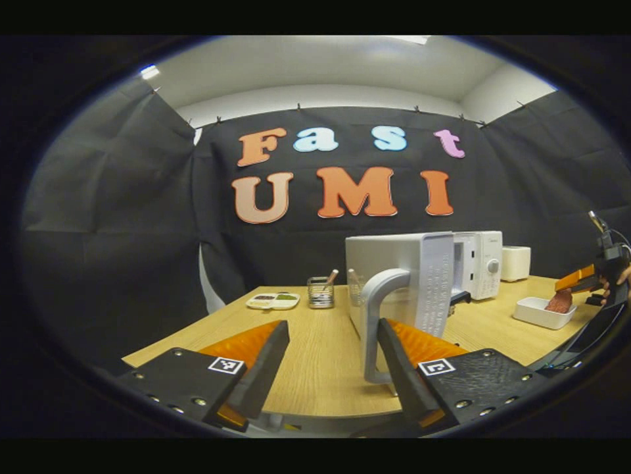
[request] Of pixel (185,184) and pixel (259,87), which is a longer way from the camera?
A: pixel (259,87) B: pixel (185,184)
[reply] A
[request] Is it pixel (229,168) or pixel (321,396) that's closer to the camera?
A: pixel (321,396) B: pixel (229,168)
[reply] A
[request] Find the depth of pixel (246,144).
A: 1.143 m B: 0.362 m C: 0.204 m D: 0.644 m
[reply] A
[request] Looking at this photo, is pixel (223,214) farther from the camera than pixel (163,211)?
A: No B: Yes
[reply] B
